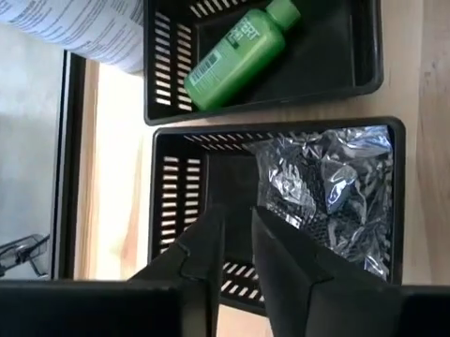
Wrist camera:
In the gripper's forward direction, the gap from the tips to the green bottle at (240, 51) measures 5 in.
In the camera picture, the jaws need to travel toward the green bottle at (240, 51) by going up.
